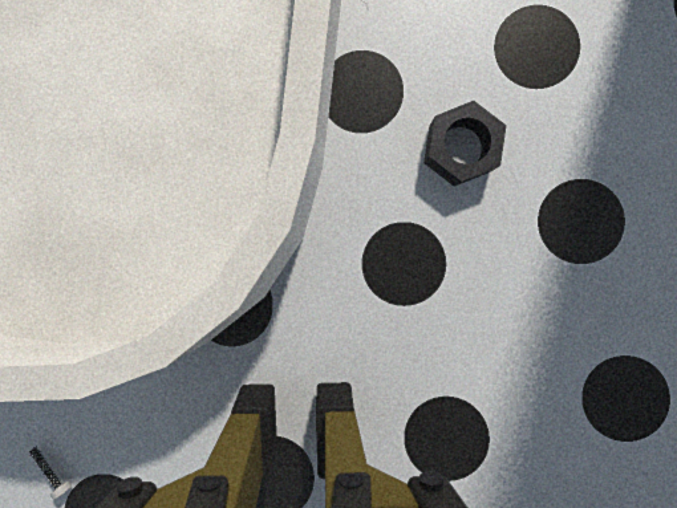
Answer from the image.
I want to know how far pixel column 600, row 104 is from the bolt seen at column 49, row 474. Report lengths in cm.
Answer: approx. 19.2 centimeters
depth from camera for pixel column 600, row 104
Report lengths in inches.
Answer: approx. 5.9 inches
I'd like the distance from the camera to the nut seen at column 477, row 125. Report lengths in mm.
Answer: approx. 143 millimeters
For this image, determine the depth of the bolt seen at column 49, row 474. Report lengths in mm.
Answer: approx. 146 millimeters
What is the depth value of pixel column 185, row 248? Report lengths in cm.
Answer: approx. 14.7 centimeters
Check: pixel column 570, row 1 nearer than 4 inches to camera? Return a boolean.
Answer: false
